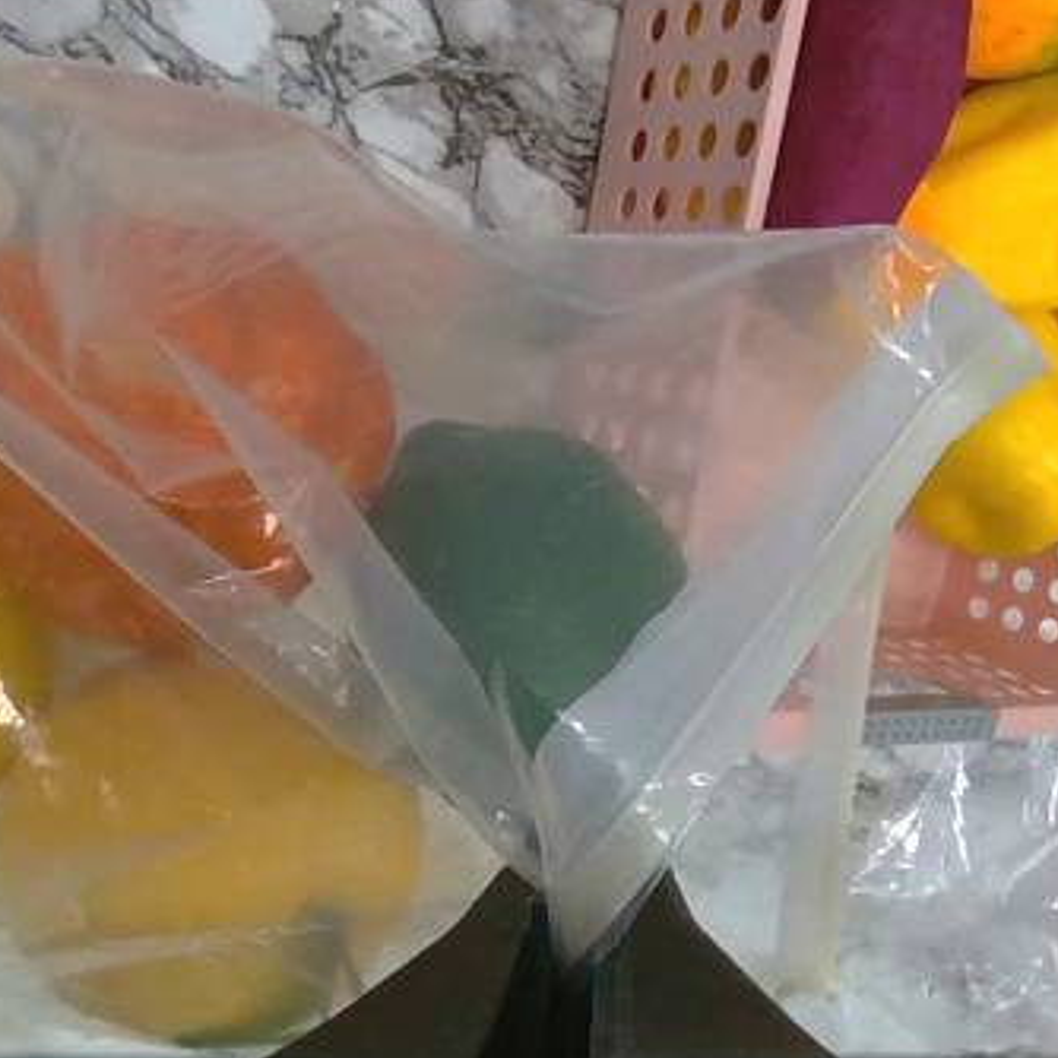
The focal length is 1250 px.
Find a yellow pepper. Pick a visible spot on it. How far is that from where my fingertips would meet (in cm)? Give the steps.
Where the fingertips would meet: at (588, 840), depth ≈ 14.9 cm
Yellow pepper: at (1050, 194), depth ≈ 37.1 cm
Ahead = object depth - fingertip depth = 37.1 - 14.9 = 22.2 cm
Right of the fingertips ≈ 12.8 cm
Down from the fingertips ≈ -16.6 cm
Distance = sqrt(ahead^2 + right^2 + down^2) = sqrt(22.2^2 + 12.8^2 + (-16.6)^2) = 30.5 cm
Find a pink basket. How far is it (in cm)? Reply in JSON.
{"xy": [1021, 638], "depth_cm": 45.8}
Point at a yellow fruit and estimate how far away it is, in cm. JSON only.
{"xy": [1012, 486], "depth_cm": 40.0}
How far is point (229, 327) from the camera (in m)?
0.233
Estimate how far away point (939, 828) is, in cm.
54.6
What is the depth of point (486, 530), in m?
0.226
